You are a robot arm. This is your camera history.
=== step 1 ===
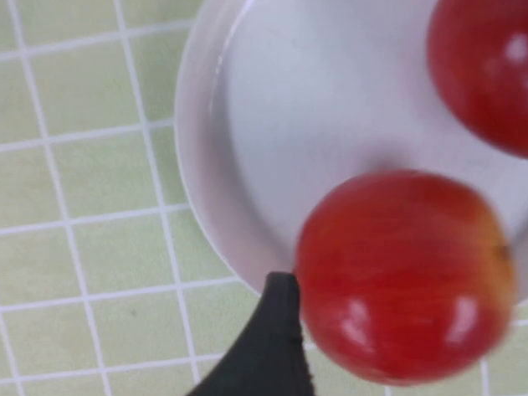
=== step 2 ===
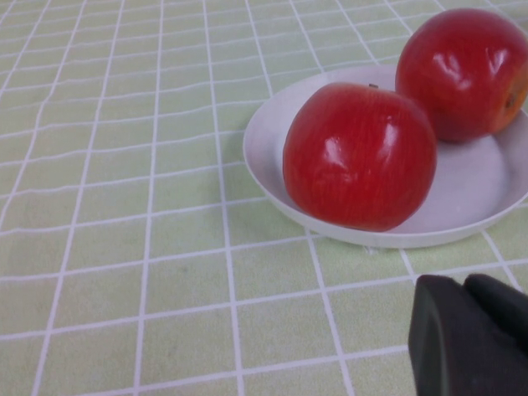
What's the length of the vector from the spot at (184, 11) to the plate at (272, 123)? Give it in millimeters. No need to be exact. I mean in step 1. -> Close to 62 mm.
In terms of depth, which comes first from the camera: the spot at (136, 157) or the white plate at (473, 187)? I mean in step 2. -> The white plate at (473, 187) is nearer the lens.
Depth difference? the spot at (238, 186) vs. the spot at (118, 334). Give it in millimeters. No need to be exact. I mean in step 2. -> Approximately 79 mm.
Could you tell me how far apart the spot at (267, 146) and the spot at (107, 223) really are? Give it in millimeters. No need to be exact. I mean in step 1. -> About 88 mm apart.
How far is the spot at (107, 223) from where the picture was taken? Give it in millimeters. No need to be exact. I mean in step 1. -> That's 248 mm.
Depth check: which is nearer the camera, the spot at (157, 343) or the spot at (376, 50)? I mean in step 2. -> Going with the spot at (157, 343).
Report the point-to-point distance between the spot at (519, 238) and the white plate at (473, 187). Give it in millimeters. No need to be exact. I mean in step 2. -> It's about 43 mm.
